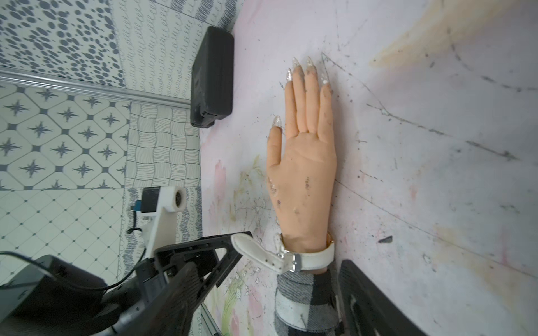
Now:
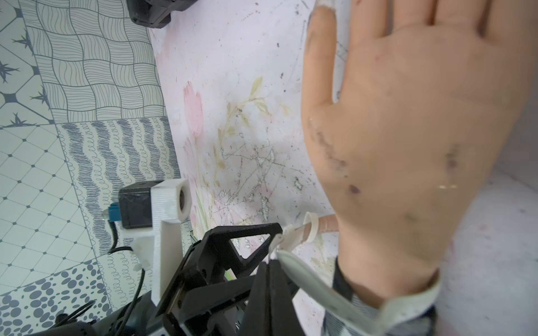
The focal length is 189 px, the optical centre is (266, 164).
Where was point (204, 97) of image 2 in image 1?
[228, 169]
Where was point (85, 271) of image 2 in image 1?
hidden
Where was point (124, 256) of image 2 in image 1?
hidden
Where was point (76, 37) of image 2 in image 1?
[154, 134]
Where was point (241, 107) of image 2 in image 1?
[248, 173]
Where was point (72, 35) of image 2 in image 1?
[152, 133]
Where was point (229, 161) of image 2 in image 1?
[239, 214]
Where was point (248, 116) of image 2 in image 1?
[252, 178]
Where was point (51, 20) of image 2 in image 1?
[143, 125]
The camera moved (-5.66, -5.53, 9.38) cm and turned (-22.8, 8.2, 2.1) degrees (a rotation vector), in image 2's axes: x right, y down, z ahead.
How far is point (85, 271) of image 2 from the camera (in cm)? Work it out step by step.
In image 1: hidden, so can't triangulate
Depth: about 53.1 cm
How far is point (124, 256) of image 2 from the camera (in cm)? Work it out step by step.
In image 1: hidden, so can't triangulate
Depth: about 58.5 cm
